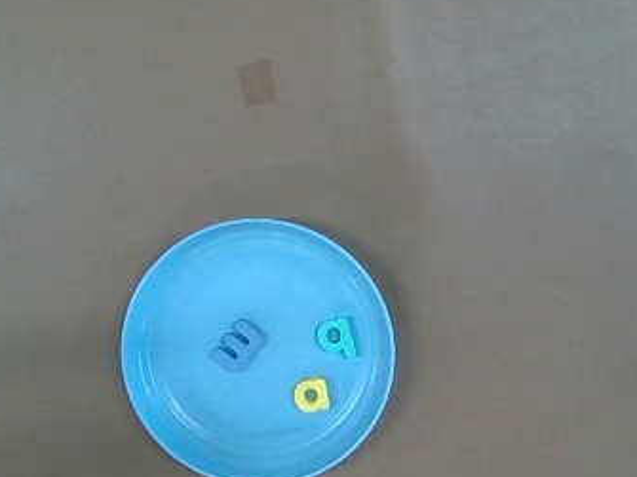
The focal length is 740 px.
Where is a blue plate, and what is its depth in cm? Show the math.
Location: (257, 350)
Edge pixels: (122, 352), (394, 352)
Size in pixels = 394 − 122 = 272 px
Actual size ≈ 19.7 cm
Distance = focal length × actual size ÷ size in pixels = 740 × 19.7 ÷ 272 = 53.6 cm
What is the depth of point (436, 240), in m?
0.54
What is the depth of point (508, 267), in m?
0.54
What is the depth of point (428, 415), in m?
0.56
